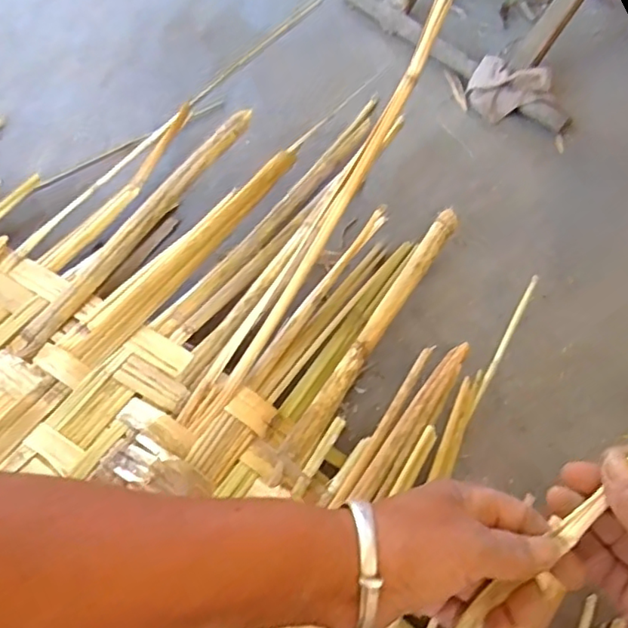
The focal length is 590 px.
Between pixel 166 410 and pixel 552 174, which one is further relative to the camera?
pixel 552 174

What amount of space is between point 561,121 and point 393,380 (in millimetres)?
344

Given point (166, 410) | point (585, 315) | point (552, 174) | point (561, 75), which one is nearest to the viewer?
point (166, 410)

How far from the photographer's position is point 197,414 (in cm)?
42.4

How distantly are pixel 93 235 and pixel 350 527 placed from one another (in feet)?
1.17

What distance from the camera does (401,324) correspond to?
1.689 ft

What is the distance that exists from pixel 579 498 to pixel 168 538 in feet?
0.70

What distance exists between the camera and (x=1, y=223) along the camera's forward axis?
53.3 cm

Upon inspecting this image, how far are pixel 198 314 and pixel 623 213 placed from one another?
43.1cm

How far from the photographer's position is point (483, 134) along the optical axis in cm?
63.4

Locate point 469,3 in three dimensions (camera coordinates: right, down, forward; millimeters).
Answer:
(193, -387, 735)

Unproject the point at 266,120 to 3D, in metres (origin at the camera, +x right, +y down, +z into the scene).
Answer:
(-0.052, -0.211, 0.642)

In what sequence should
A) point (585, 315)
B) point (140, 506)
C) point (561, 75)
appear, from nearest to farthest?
point (140, 506)
point (585, 315)
point (561, 75)

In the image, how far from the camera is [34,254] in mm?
492

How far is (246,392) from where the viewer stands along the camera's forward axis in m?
0.43

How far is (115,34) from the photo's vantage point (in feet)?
2.23

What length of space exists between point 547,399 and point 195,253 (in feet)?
1.03

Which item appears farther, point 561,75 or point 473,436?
point 561,75

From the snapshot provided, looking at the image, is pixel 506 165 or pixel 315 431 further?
pixel 506 165

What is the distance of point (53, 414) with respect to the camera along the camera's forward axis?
0.42 metres

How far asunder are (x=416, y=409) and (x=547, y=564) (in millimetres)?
161

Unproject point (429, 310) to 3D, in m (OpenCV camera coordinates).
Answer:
(0.102, -0.003, 0.523)

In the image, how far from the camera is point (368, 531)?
27.4 centimetres
